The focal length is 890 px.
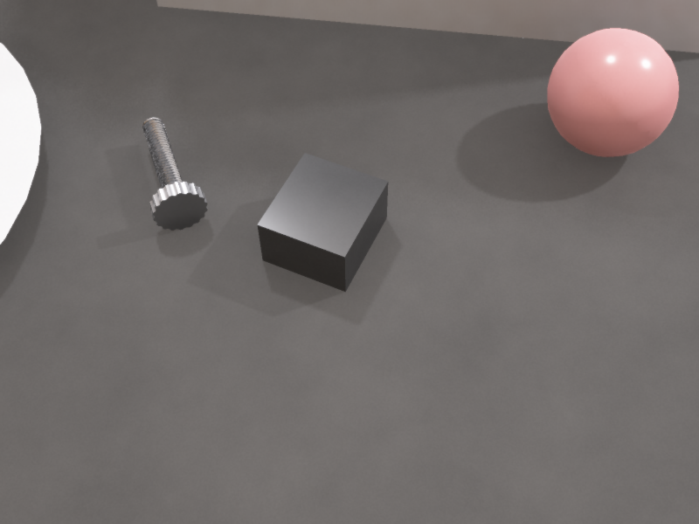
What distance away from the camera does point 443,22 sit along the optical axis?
0.467 meters

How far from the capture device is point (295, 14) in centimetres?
47.6

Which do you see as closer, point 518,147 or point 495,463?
point 495,463

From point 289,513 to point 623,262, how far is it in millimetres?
177

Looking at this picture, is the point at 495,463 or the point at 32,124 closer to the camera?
the point at 495,463

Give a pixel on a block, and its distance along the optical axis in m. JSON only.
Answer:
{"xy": [323, 221], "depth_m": 0.365}

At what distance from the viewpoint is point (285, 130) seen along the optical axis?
430 millimetres

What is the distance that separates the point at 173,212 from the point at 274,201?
47mm

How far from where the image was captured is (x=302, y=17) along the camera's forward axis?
47.7 centimetres

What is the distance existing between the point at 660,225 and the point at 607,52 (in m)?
0.079

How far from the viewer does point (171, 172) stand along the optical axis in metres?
0.393

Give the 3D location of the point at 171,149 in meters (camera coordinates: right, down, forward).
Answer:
(-0.081, -0.051, 0.405)

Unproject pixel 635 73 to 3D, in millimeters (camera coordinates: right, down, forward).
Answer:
(120, -79, 374)

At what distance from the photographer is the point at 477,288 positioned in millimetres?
376

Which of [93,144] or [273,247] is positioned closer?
[273,247]

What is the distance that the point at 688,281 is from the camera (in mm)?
377

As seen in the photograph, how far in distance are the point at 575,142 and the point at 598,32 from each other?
4.9cm

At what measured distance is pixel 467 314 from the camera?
368mm
